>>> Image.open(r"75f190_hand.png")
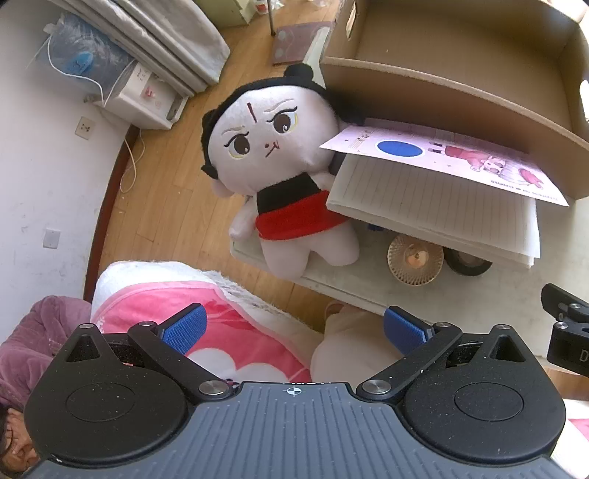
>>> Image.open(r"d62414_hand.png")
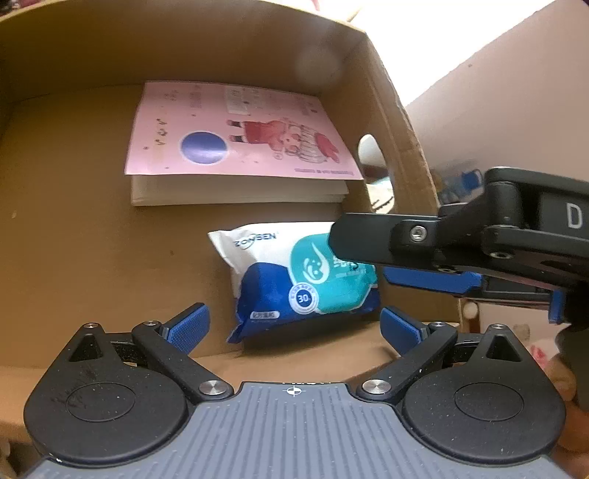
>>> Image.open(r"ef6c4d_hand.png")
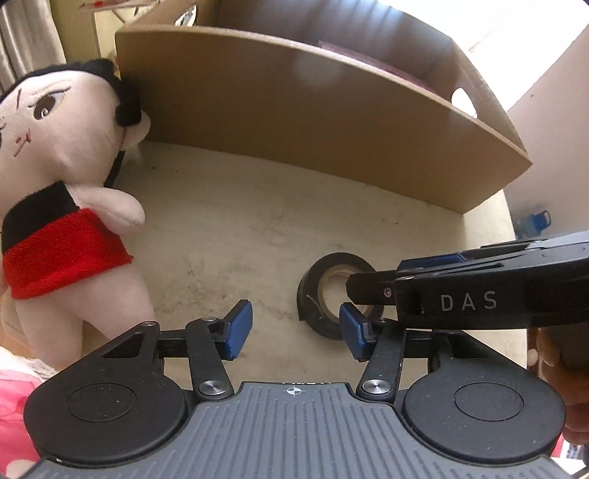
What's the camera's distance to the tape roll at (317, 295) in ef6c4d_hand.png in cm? Approximately 20.2 cm
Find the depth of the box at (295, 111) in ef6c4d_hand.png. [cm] Approximately 17.5 cm
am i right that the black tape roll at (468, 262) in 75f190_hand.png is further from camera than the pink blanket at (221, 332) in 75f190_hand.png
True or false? False
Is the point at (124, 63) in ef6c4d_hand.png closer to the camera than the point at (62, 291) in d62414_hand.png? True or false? True
